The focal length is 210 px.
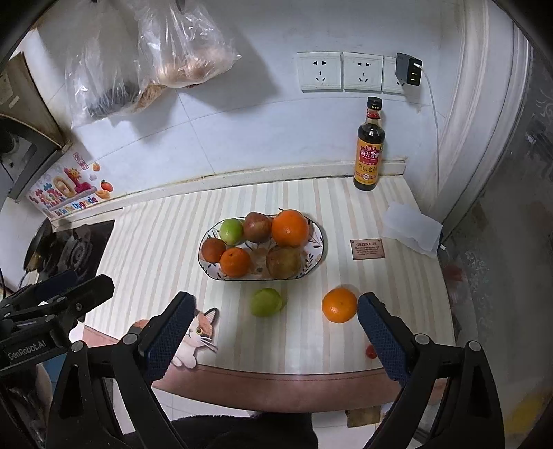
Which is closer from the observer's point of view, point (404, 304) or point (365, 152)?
point (404, 304)

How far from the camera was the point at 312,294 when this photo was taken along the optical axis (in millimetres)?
399

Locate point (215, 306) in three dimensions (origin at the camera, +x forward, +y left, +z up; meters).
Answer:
(0.417, 0.125, -0.147)

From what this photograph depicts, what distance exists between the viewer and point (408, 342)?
66mm

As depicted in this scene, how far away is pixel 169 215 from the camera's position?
1.920ft

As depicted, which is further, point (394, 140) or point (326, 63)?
point (394, 140)

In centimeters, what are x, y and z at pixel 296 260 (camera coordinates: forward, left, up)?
(38.1, -3.7, -4.4)

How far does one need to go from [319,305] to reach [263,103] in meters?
0.43

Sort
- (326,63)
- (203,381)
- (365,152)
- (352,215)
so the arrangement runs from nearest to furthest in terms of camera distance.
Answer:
(326,63) → (203,381) → (365,152) → (352,215)

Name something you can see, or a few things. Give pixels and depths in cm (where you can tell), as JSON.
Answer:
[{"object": "white paper", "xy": [411, 228], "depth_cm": 41.3}, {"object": "small red fruit", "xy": [371, 351]}, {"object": "patterned oval bowl", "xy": [320, 250], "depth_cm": 42.1}, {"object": "small brown card", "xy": [367, 249], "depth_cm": 43.1}, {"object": "soy sauce bottle", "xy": [369, 152], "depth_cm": 41.5}, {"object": "loose green apple", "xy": [266, 302], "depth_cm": 36.0}]

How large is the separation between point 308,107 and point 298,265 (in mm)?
332

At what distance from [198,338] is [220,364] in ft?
0.24

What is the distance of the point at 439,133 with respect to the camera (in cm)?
34.9

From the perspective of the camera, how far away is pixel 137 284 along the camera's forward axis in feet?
1.56

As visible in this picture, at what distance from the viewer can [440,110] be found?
0.32 m

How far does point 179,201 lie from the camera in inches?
24.00

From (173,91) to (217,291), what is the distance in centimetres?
45.1

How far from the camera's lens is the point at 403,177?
20.61 inches
